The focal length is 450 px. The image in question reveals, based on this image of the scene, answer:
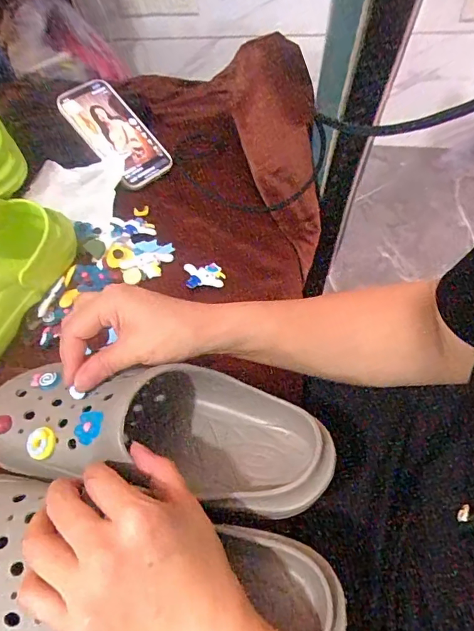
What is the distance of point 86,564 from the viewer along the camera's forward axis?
236mm

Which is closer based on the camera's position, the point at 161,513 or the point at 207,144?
the point at 161,513

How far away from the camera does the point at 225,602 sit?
9.84 inches

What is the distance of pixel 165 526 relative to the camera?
0.249 metres

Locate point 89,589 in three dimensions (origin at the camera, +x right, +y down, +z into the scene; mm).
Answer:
(-75, 141, 232)

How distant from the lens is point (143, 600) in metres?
0.238

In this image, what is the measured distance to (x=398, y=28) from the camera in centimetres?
39.4

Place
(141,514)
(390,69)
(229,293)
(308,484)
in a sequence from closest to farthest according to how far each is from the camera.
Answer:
(141,514)
(308,484)
(390,69)
(229,293)

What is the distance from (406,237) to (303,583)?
126.2 centimetres

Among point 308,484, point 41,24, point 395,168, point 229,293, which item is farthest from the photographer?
point 395,168

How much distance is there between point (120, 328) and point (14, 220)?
268mm

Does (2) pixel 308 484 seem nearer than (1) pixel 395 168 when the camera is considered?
Yes

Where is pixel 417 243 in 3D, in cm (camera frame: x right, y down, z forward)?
(55.0, -22.0, 138.2)

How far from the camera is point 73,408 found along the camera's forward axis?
14.09 inches

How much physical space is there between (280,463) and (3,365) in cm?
30.2

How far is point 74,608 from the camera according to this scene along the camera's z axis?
23.4 cm

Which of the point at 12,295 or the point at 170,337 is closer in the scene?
the point at 170,337

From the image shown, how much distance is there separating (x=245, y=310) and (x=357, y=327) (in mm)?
101

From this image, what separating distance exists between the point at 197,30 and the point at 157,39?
15.0 centimetres

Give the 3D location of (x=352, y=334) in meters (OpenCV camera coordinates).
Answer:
(0.100, 0.017, 0.393)

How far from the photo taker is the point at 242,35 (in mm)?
1597

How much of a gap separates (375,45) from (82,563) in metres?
0.445

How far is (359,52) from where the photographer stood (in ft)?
1.279
